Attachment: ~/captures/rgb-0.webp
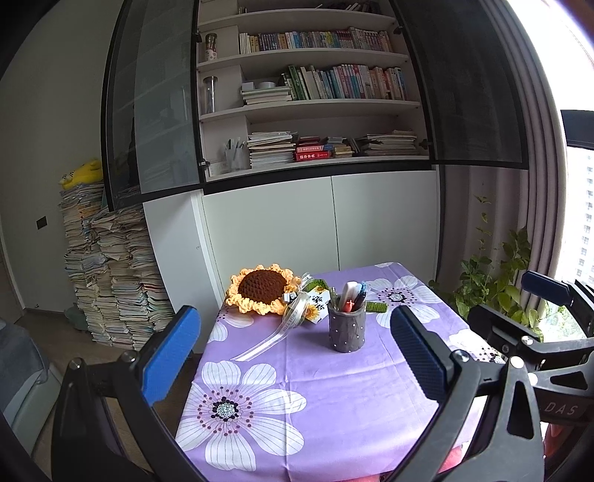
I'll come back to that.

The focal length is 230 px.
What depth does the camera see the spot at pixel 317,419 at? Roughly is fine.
approximately 266 mm
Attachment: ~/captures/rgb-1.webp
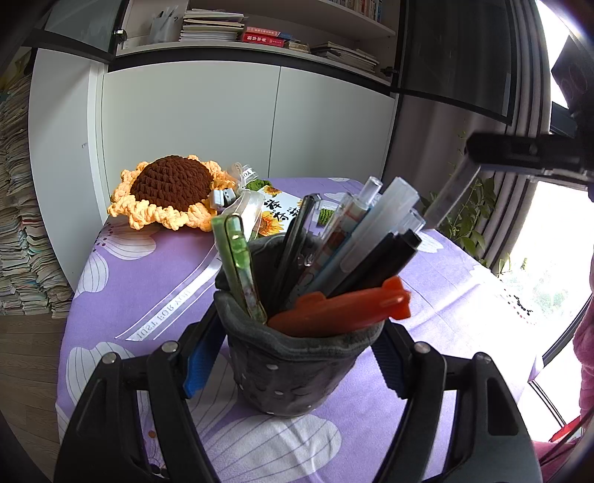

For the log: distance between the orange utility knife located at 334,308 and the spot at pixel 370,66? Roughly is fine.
approximately 1094 mm
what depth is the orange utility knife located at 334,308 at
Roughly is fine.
approximately 69 mm
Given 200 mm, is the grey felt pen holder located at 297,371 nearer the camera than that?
yes
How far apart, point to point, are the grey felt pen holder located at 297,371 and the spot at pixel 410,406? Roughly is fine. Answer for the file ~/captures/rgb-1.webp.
approximately 41 mm
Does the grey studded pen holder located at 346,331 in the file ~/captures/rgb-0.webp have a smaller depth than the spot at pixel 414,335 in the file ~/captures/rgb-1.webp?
no
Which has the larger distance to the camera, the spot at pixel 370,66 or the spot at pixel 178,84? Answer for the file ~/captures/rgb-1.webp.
the spot at pixel 370,66
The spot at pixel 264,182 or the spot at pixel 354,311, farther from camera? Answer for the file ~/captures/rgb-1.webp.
the spot at pixel 264,182
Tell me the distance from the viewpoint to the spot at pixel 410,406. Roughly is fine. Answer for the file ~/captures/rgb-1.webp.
approximately 48 mm
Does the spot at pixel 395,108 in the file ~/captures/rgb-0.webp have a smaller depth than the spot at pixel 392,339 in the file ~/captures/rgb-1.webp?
no
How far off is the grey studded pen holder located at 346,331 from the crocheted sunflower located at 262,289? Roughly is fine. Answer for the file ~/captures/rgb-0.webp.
approximately 258 mm
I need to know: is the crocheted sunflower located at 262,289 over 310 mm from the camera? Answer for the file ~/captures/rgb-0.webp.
yes
